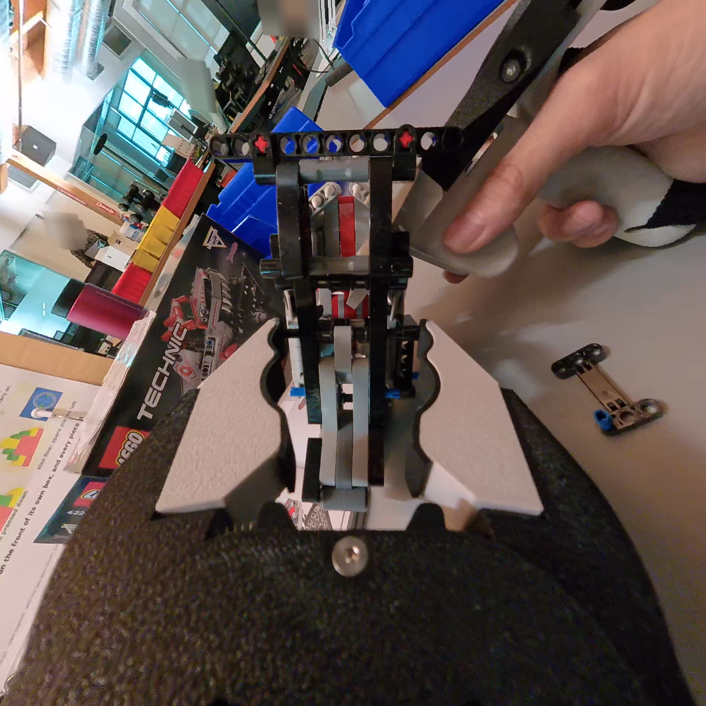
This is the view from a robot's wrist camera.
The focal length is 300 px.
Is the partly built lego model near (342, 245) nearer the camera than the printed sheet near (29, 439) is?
Yes.
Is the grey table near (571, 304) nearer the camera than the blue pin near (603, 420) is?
No.
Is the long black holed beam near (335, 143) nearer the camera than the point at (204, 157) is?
Yes.
